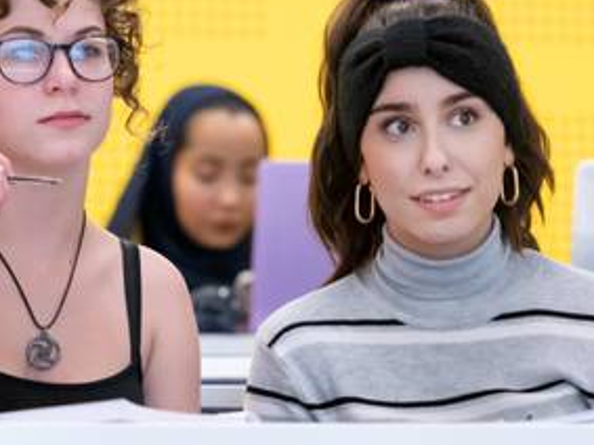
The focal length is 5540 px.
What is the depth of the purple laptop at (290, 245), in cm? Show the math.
Endpoints: (268, 161), (262, 322)
Actual span ≈ 17.8 cm
Span in pixels = sqrt((268 - 262)^2 + (322 - 161)^2) = 161 px
Depth = focal length * actual span / span in pixels = 5540 * 17.8 / 161 = 612.5 cm
